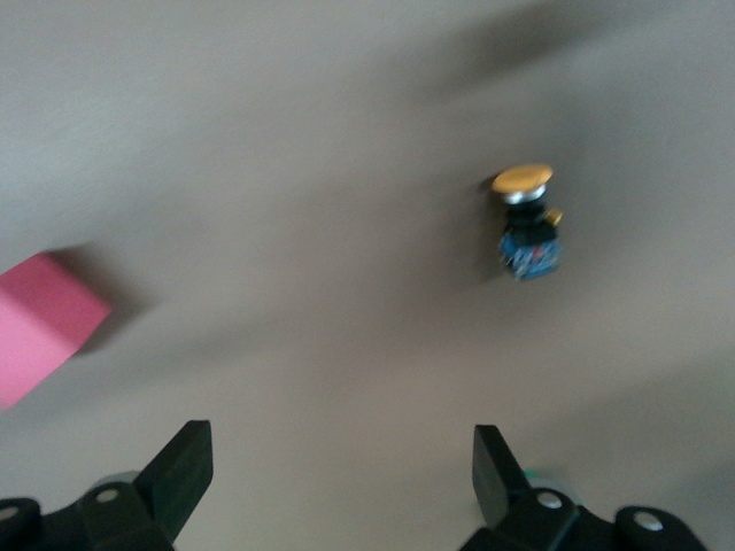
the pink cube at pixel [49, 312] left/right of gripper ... Left.
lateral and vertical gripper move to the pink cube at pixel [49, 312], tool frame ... Left by 7.2 inches / up by 1.3 inches.
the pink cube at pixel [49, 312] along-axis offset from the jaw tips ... 4.1 inches.
